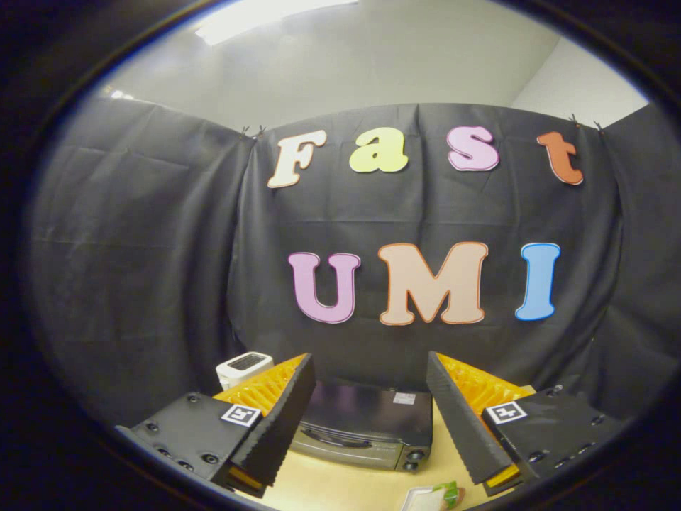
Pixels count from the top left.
more remote of pixel 355,171 and pixel 517,184: pixel 355,171
pixel 559,199/pixel 291,299 farther from lens: pixel 291,299
pixel 372,430 distance from viewpoint: 13.1 in
